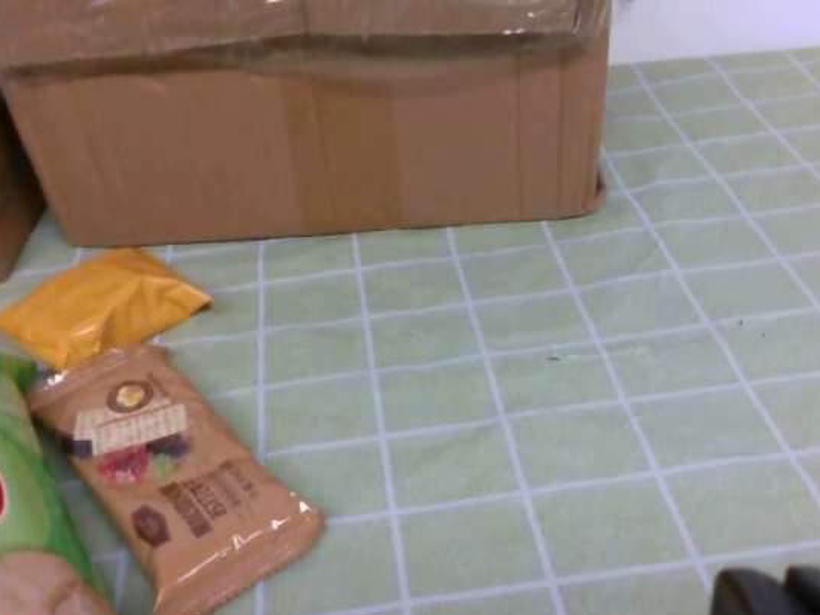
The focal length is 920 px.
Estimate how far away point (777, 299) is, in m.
0.408
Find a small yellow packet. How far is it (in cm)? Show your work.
Pixel: (123, 297)
Opposite edges: (22, 346), (173, 271)
Size in pixels = sqrt((173 - 22)^2 + (346 - 271)^2) = 169 px
Real size ≈ 7.3 cm
Depth = focal length * real size / size in pixels = 920 * 7.3 / 169 = 39.7 cm
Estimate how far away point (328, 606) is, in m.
0.303
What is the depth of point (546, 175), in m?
0.452
